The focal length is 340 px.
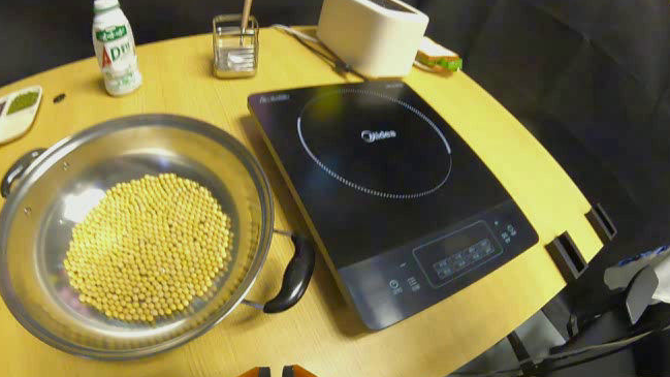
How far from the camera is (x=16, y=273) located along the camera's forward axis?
17.4 centimetres

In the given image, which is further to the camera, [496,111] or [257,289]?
[496,111]

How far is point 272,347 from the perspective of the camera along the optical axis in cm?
25.7

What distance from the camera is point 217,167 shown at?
1.098ft

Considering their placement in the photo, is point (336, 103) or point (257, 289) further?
point (336, 103)

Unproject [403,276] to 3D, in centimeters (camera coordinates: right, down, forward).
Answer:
(6.3, 8.7, 28.3)

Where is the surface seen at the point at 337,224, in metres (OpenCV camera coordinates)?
(0.002, 0.038, 0.307)

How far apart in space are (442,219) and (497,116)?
15.91 inches

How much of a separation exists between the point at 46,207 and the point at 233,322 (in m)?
0.238

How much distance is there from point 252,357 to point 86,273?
19.0cm

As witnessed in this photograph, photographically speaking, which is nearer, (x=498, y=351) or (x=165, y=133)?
(x=165, y=133)

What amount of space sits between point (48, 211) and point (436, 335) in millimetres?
428

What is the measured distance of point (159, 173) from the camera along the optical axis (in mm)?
334

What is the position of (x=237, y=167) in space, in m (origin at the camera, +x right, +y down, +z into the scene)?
(-0.093, -0.024, 0.310)

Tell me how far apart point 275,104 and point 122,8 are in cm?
54.4

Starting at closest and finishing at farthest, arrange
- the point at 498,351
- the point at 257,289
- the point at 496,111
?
the point at 257,289 < the point at 496,111 < the point at 498,351

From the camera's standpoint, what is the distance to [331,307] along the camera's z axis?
11.68 inches

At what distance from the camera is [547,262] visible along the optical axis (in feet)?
1.279

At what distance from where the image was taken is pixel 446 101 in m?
0.586

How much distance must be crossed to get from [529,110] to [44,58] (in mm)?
1587

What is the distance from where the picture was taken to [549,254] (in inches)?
15.75

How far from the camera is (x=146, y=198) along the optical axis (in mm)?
314

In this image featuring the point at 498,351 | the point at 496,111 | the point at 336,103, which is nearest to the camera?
the point at 336,103
